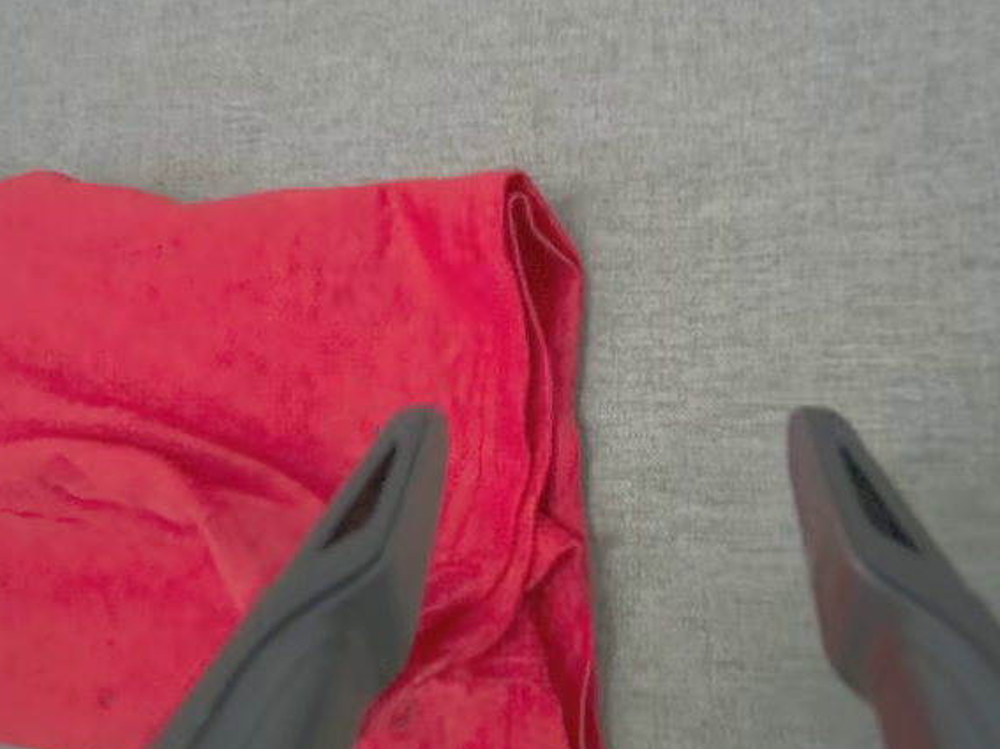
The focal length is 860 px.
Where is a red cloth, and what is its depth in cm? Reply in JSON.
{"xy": [13, 397], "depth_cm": 21.0}
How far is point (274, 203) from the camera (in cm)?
19.7
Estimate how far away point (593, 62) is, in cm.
19.3
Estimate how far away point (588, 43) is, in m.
0.19
